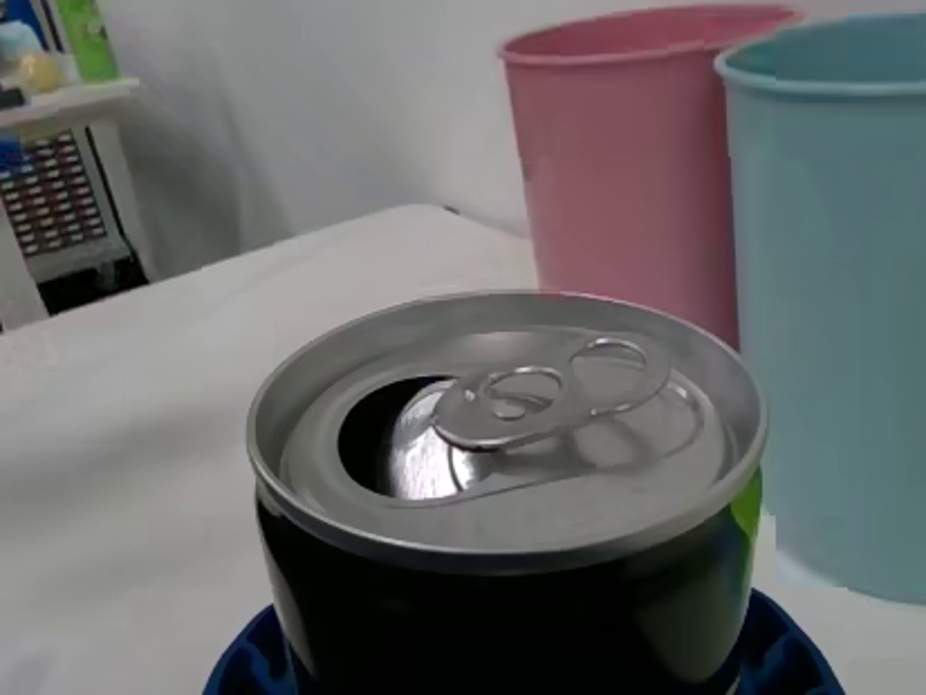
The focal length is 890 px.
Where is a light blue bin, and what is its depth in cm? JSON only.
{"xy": [900, 234], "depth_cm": 30.6}
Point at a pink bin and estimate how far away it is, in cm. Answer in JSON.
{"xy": [624, 153], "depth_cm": 43.0}
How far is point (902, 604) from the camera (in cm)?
37.4
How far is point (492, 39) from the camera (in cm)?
78.4
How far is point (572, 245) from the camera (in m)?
0.476
